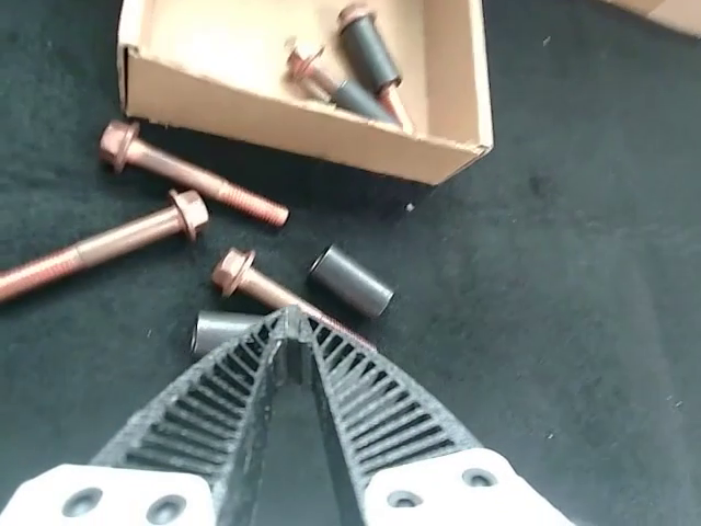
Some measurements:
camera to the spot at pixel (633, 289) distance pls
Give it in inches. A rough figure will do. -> 11 in
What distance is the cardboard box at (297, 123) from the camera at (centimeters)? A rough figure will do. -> 19 cm
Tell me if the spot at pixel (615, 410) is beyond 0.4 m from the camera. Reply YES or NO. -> NO
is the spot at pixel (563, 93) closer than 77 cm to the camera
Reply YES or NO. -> YES
